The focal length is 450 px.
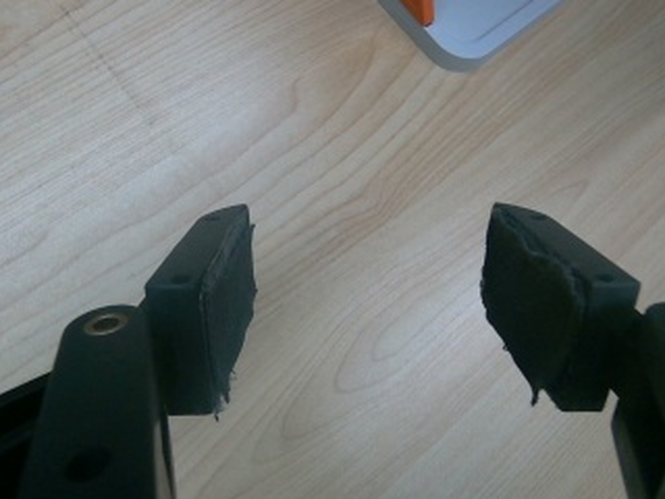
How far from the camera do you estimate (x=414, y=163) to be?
228 millimetres

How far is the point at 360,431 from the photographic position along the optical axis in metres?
0.196

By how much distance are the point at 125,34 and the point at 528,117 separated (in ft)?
0.694

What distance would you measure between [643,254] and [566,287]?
20.7 cm

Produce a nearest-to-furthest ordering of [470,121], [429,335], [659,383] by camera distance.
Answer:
[659,383] < [429,335] < [470,121]

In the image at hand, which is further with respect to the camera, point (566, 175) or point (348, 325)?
point (566, 175)

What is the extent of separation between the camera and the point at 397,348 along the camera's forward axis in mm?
207

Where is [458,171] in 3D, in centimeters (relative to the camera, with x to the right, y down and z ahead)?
(6.5, -4.0, 23.1)

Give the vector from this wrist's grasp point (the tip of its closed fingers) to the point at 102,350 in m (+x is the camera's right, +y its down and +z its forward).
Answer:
(-0.041, 0.020, -0.040)

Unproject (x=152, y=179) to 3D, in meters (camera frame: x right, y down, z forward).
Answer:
(-0.081, -0.031, 0.204)

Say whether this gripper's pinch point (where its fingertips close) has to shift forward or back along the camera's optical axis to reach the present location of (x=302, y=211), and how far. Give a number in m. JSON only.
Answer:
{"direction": "forward", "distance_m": 0.105}

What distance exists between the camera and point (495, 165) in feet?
0.774

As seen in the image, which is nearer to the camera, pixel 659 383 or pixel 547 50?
pixel 659 383

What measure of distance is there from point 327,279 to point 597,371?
13.9cm

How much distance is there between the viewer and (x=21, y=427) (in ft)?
0.220

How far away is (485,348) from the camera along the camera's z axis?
0.702 ft

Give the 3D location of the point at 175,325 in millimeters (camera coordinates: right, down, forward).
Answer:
(-27, 13, 77)

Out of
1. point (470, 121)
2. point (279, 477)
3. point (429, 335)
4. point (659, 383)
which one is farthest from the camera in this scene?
point (470, 121)

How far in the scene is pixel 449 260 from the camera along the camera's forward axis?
0.723 feet

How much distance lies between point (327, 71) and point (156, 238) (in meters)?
0.118

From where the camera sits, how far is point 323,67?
231 millimetres

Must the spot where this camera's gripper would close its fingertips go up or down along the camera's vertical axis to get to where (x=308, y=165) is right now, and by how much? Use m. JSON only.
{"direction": "up", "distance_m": 0.036}

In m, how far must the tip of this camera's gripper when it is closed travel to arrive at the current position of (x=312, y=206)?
0.109

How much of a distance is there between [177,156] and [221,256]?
0.138m

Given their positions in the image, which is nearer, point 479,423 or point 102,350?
point 102,350

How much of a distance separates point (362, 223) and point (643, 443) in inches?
6.27

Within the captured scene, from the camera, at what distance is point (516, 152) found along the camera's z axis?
0.240m
